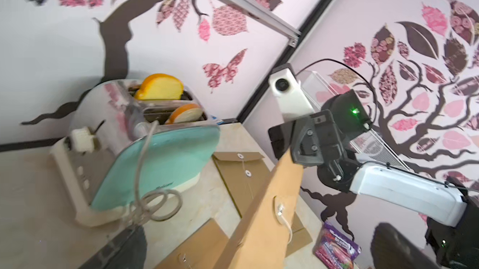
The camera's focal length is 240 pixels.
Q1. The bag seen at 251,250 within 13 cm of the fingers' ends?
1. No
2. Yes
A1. 2.

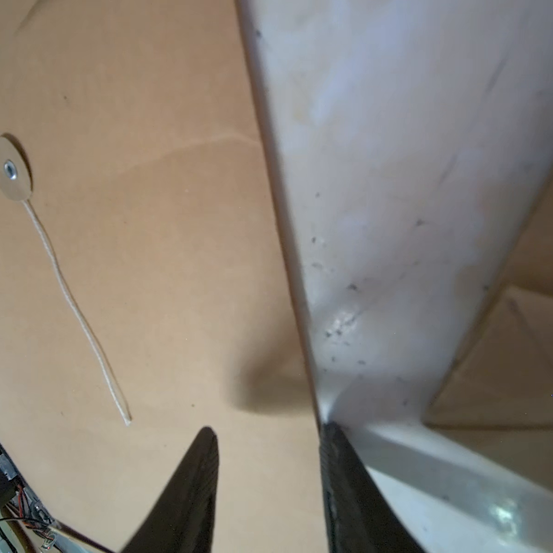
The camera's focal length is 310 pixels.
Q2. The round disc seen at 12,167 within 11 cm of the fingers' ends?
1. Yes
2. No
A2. 2.

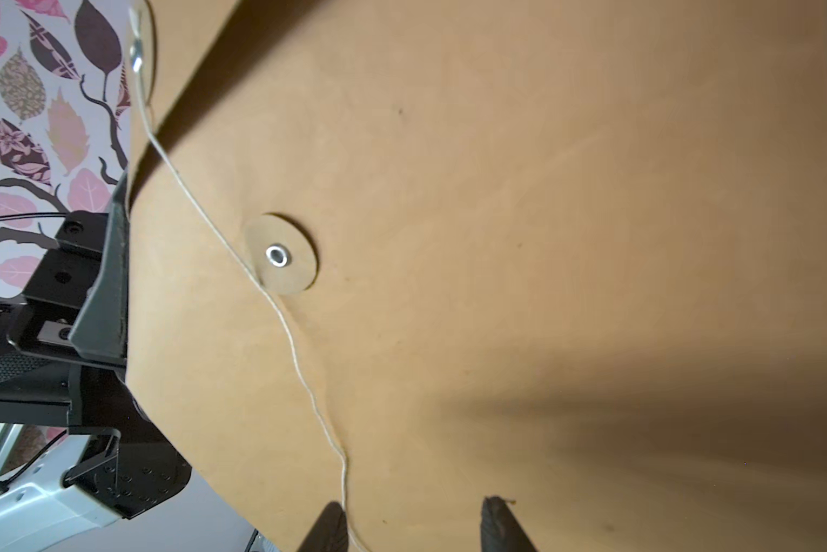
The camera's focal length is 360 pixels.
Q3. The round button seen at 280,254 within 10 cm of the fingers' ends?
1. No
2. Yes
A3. 2.

